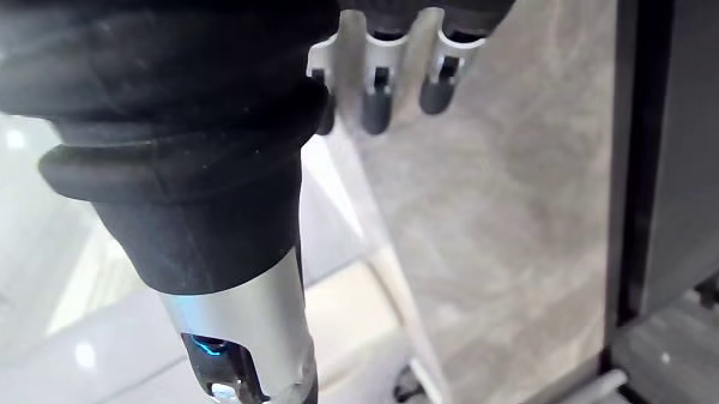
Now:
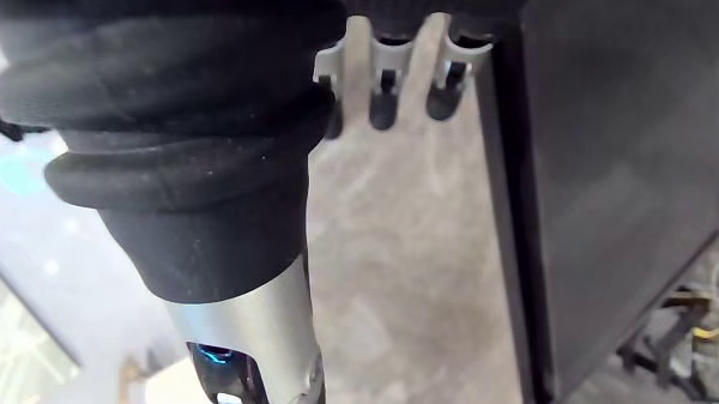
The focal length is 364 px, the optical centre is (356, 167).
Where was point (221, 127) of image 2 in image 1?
on the gripper
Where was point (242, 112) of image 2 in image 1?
on the gripper
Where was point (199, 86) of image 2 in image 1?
on the gripper
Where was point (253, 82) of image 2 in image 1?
on the gripper
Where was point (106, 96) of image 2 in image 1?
on the gripper
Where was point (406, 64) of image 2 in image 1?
moved
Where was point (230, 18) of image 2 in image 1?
on the gripper
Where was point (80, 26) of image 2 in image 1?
on the gripper
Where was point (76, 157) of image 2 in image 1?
on the gripper
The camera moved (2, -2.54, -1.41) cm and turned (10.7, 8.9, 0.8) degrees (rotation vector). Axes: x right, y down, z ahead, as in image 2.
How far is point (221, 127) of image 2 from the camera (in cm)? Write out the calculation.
In image 1: it moves with the camera, so can't triangulate
Estimated depth ≈ 5.5 cm
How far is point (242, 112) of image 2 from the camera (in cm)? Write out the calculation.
In image 1: it moves with the camera, so can't triangulate
Estimated depth ≈ 5.4 cm
